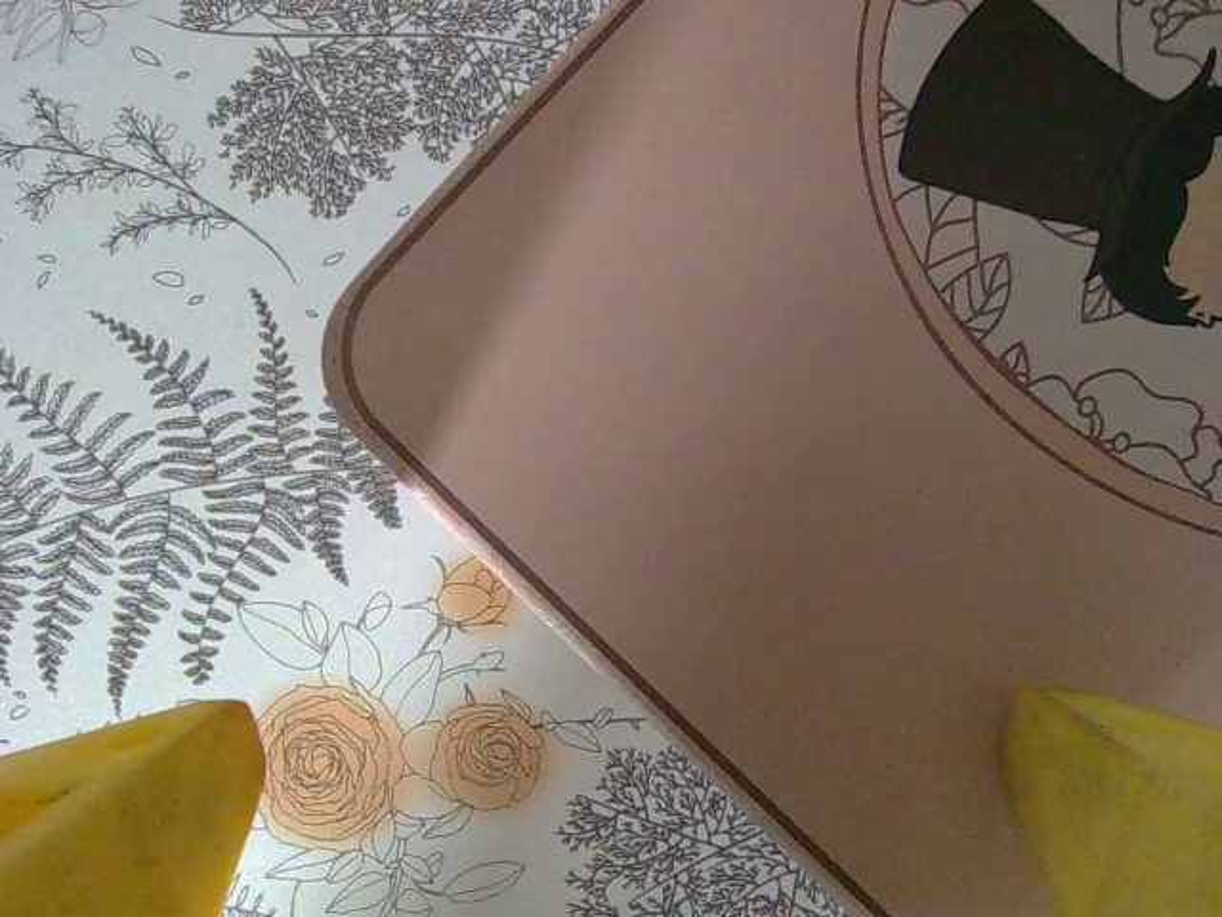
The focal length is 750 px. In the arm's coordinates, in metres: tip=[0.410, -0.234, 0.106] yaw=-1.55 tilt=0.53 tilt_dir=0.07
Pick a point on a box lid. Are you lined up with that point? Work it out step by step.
Box lid: at (764, 478)
Going straight down, the gripper lands at: (632, 726)
Error right in the picture ≈ 0.018 m
Error up in the picture ≈ 0.032 m
Picture right, in the arm's axes = (cos(yaw), sin(yaw)) = (cos(-1.55), sin(-1.55)) = (0.021, -1.000)
Picture up, in the arm's axes = (-sin(yaw), cos(yaw)) = (1.000, 0.021)
Move = error right * picture right + error up * picture up = 0.018 * (0.021, -1.000) + 0.032 * (1.000, 0.021) = (0.032, -0.017) m
Target = tip + move = (0.410, -0.234) + (0.032, -0.017) = (0.442, -0.251) m
Length of the move = sqrt(0.032^2 + (-0.017)^2) = 0.036 m
Lined up (within 0.02 m)? 0.036 >= 0.02, so no
